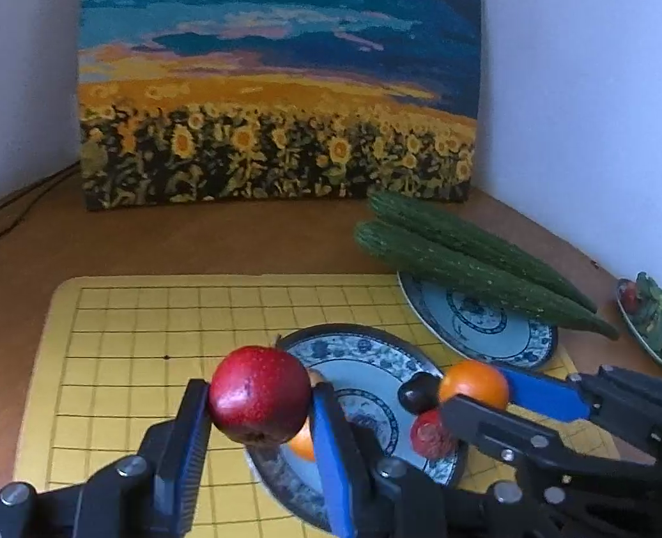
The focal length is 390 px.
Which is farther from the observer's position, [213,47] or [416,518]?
[213,47]

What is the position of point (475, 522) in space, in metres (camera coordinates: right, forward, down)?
(0.033, 0.066, 0.051)

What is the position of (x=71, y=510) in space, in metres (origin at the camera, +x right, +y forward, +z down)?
(-0.052, 0.057, 0.051)

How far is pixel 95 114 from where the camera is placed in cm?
30.1

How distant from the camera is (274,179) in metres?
0.408

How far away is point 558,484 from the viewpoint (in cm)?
9.9

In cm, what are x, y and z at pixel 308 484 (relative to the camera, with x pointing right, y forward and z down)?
(-0.8, 19.3, 11.8)

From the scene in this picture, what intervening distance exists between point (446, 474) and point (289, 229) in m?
0.264

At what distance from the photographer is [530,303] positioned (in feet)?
1.036

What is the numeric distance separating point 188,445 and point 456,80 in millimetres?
521

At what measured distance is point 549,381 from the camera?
15.8cm

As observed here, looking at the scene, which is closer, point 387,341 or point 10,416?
point 10,416

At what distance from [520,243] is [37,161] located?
2.022ft

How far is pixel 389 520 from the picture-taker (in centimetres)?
6.6

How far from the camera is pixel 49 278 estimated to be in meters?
0.259

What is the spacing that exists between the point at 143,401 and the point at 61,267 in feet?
0.505

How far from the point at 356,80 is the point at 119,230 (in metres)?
0.299

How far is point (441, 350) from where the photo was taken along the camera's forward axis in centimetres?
30.6

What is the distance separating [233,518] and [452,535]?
15.1 centimetres

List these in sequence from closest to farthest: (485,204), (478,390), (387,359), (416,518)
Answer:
(416,518) → (478,390) → (387,359) → (485,204)

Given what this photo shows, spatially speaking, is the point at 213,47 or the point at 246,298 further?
the point at 213,47

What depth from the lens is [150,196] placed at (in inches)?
14.02

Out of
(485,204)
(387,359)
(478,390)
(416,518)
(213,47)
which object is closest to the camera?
(416,518)
